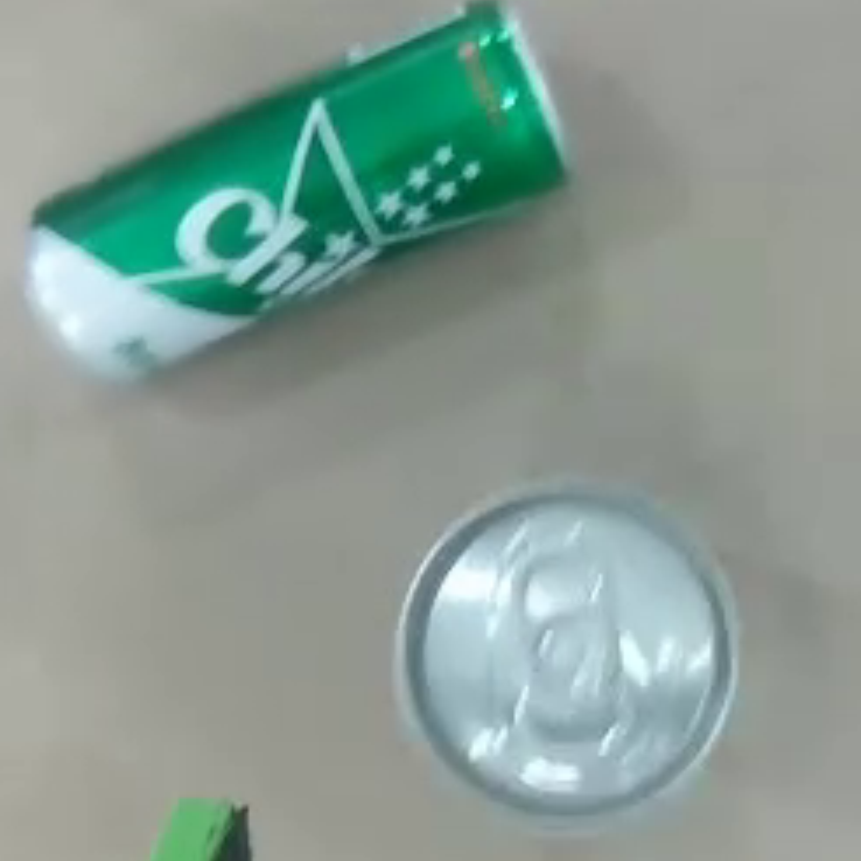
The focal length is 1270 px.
7cm: is the can near 407,145 wider than that?
(A) No
(B) Yes
(A)
How long is it, the can near 407,145?
(A) 13.5cm
(B) 23.2cm
(A)
Give me the range from the camera to the can near 407,145.
(A) 45.8cm
(B) 11.3cm
(C) 28.7cm
(D) 18.0cm
(C)
